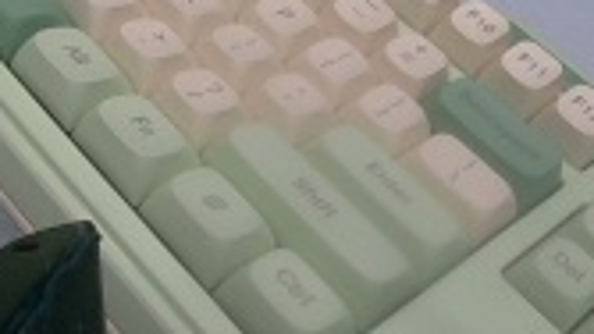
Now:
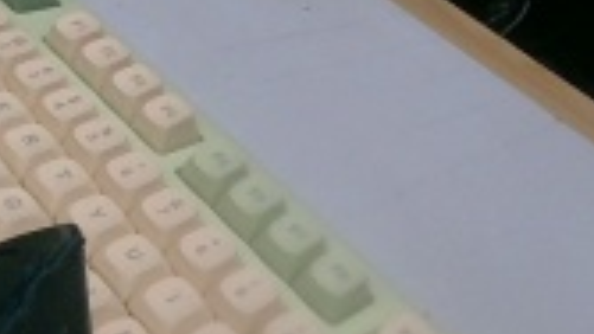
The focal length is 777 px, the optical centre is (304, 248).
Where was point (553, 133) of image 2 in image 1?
out of view
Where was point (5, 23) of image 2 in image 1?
out of view
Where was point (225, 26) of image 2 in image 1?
out of view
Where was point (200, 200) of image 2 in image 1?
out of view
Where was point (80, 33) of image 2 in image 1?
out of view
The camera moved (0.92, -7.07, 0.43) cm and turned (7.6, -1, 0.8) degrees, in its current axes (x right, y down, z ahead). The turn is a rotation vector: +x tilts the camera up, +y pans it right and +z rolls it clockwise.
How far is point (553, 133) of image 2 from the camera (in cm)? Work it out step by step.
Match in image 1: out of view, so can't triangulate
Depth by eye ≈ 42.4 cm
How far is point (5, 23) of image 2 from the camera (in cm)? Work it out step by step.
Match in image 1: out of view, so can't triangulate
Depth by eye ≈ 28.0 cm
